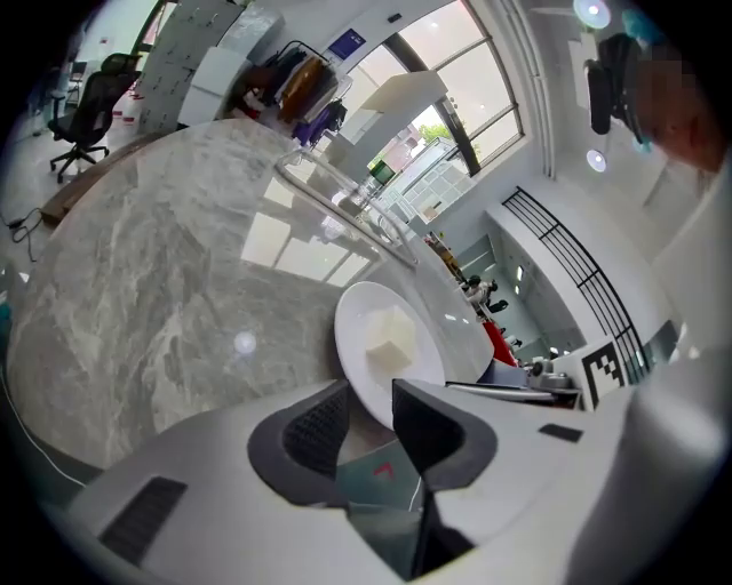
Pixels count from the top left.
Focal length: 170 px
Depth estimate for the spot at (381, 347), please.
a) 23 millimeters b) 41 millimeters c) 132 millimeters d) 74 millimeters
c) 132 millimeters
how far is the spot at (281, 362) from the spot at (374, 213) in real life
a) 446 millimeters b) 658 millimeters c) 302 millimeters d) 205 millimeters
a) 446 millimeters
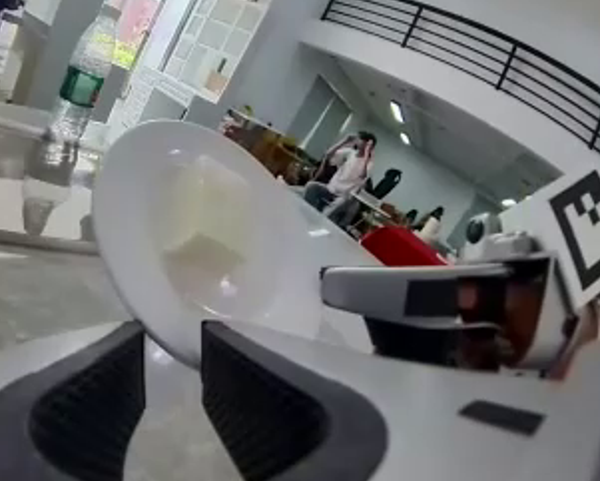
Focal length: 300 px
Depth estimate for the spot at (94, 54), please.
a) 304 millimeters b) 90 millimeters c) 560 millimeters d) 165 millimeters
a) 304 millimeters
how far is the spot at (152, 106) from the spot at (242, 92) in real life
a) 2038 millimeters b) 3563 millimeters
a) 2038 millimeters
